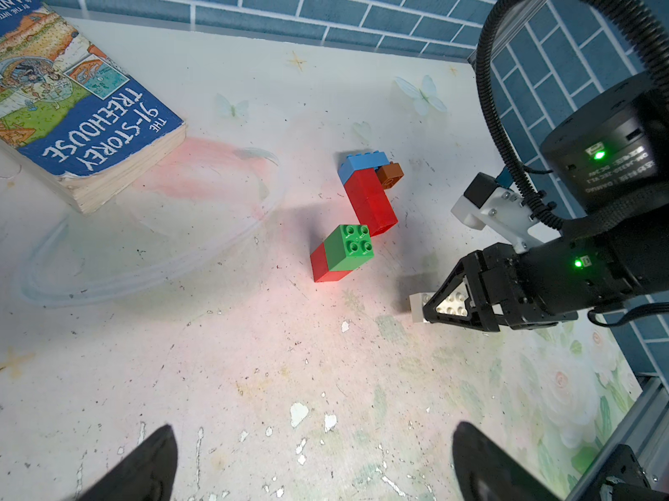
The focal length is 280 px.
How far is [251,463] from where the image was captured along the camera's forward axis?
0.767ft

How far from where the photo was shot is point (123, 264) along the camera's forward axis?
0.244 m

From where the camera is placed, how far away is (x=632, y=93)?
168 millimetres

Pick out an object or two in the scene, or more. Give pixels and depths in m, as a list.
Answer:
- red column [371, 204]: 0.359 m

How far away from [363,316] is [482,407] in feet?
0.647

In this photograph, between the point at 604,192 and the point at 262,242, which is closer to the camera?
the point at 604,192

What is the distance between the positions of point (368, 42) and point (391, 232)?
36.8cm

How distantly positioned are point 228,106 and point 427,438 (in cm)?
44.1

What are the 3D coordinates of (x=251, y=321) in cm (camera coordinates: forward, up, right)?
(27.5, -6.8, -8.5)

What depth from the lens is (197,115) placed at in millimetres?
330

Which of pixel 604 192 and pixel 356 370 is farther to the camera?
pixel 356 370

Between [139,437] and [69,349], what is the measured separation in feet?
0.286

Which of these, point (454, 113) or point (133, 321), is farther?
point (454, 113)

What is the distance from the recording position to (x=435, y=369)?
1.161ft

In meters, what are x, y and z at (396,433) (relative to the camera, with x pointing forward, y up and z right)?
(0.302, -0.188, 0.066)

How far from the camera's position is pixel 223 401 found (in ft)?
0.792

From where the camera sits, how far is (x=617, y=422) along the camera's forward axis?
1.589ft

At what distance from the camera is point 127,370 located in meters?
0.218
